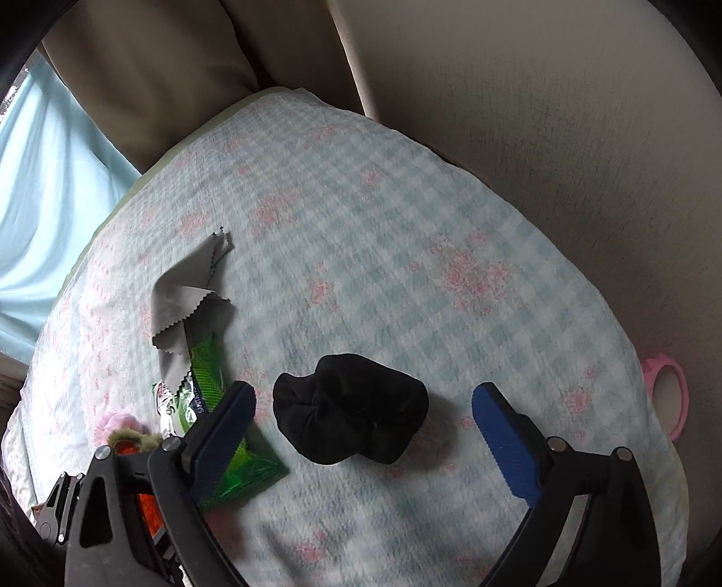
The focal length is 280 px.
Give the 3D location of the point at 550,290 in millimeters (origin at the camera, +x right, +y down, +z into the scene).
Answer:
(109, -11, 133)

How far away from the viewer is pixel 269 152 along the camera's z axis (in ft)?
0.889

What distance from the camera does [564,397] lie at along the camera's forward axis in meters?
0.116

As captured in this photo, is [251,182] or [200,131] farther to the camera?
[200,131]

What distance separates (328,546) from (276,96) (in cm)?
55.6

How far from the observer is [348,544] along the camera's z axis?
4.64 inches

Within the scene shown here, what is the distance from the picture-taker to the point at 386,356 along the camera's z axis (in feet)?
0.512

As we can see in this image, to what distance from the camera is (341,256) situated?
18.8 centimetres

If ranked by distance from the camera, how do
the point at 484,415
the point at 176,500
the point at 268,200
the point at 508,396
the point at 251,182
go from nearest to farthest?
the point at 176,500 → the point at 484,415 → the point at 508,396 → the point at 268,200 → the point at 251,182

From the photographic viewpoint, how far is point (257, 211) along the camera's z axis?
9.15 inches

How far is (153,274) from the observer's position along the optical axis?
254 mm

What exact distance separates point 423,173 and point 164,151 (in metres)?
0.658

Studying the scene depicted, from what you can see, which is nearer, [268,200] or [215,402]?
[215,402]

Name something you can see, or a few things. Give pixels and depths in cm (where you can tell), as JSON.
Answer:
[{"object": "pink ring", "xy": [668, 397]}, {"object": "black scrunchie", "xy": [350, 415], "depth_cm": 10.7}]

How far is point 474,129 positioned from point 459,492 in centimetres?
43.8

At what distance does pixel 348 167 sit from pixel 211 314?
170 mm

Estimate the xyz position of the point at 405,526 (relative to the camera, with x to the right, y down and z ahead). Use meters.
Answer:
(0.024, 0.119, 0.116)

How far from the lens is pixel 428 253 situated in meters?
0.170
